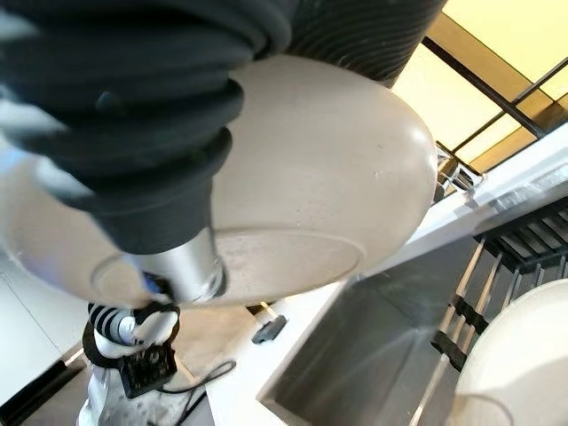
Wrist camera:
From where this photo was taken, how far away is the surface at 316,92 in m? Reply in plain English.
Answer:
The depth is 0.107 meters.
What is the distance between the surface at 364,183 and the surface at 130,217, measured point to point in m? Reply in plain English.
Answer:
The distance is about 0.107 meters.
is the surface at 364,183 further away than 0.086 meters from cam
Reply YES or NO.
Answer:
YES.
As seen in the photo, which lies farther from the camera: the surface at 130,217 or the surface at 230,231? Reply in plain English.
Answer:
the surface at 230,231
I want to know how far the surface at 203,294 is from the camera. Measure in m. Reply in plain English.
Answer:
Close to 0.160 meters.
What's the depth of the surface at 382,128 in this frame in m? Reply in plain English.
Answer:
0.125 meters.
